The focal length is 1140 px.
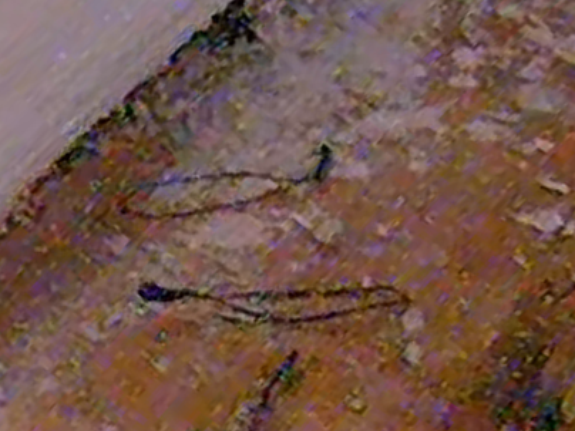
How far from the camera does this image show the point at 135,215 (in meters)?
0.602

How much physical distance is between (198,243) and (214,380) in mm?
90

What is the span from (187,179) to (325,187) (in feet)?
0.253

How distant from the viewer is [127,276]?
571 mm

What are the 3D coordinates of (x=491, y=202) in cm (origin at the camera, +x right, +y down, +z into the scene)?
(11.1, -0.7, 62.3)

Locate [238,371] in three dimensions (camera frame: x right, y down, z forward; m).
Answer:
(-0.023, 0.074, 0.535)

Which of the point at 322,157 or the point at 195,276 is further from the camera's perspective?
the point at 322,157

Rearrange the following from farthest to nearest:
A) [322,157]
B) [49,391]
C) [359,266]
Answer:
[322,157] > [359,266] > [49,391]

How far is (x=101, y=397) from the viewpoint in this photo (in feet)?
1.714

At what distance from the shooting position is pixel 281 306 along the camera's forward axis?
55.8 cm

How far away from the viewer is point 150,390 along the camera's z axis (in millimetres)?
526

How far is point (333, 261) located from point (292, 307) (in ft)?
0.155

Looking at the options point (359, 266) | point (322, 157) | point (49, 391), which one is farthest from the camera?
point (322, 157)

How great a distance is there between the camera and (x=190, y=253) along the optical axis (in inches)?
23.14

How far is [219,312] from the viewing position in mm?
559

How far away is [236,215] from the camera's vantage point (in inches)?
24.12

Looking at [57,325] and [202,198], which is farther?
[202,198]

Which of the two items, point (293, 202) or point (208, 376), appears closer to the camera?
point (208, 376)

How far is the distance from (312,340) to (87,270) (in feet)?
0.399

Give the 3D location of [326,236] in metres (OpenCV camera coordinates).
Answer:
(0.021, 0.011, 0.606)

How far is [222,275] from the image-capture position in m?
0.578

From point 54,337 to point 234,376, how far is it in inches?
3.51

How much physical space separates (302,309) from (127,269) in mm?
93
